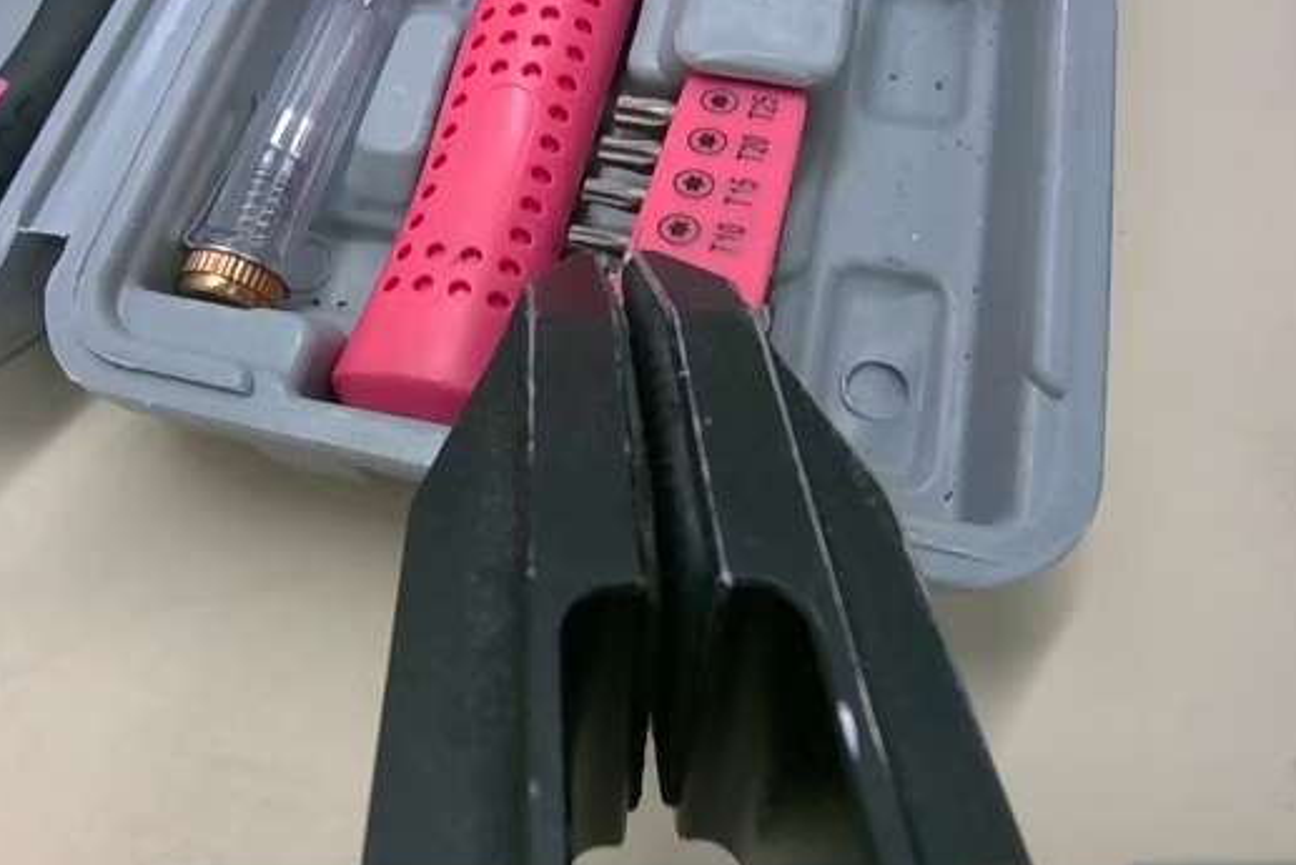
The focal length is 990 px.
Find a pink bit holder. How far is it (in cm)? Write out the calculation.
Pixel: (728, 169)
Edge pixels: (656, 172), (788, 202)
Size in the image = sqrt((788 - 656)**2 + (202 - 172)**2) = 135 px
Physical size ~ 1.7 cm
Distance = focal length * physical size / size in the image = 990 * 1.7 / 135 = 12.5 cm
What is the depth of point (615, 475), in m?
0.063
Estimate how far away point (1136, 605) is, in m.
0.112
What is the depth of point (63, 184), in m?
0.125
